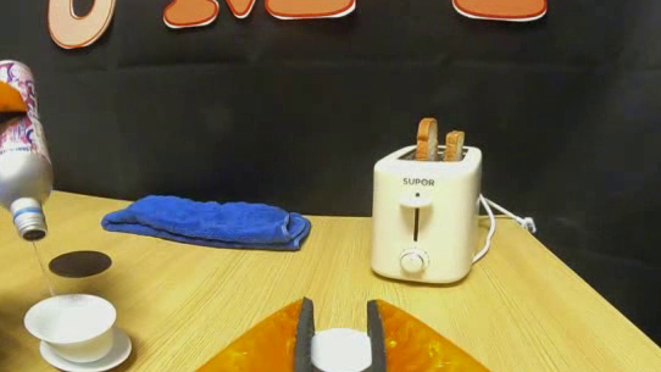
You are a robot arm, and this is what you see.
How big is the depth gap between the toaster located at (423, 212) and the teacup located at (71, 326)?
Around 0.176 m

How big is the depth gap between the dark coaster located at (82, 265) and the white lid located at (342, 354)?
Around 0.351 m

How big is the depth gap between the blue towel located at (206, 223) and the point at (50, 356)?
Around 0.378 m

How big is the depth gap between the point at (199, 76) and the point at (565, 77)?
Around 0.157 m

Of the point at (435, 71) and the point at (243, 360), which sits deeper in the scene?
The point at (435, 71)

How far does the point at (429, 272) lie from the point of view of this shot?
Around 0.443 m

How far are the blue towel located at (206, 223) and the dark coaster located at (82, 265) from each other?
Around 0.220 m

